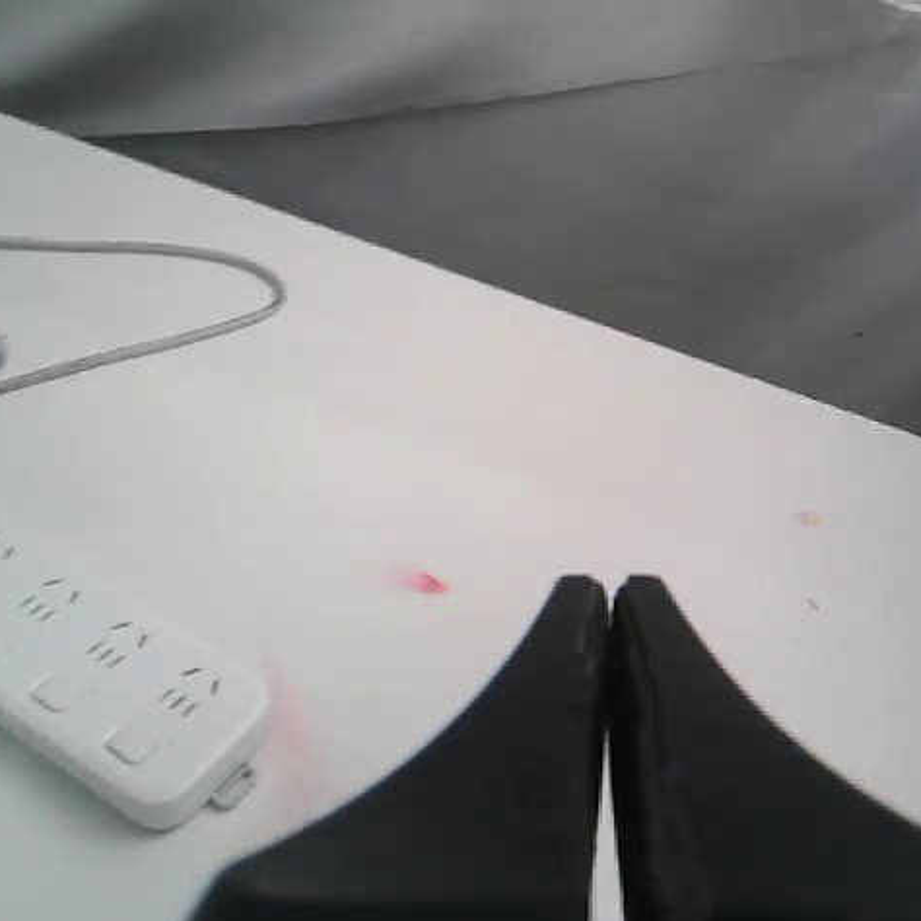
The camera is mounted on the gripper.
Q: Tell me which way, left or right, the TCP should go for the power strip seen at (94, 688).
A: left
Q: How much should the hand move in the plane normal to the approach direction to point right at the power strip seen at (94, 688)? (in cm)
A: left: 21.5 cm, down: 17.6 cm
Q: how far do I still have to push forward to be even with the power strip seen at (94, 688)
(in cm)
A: 25.1 cm
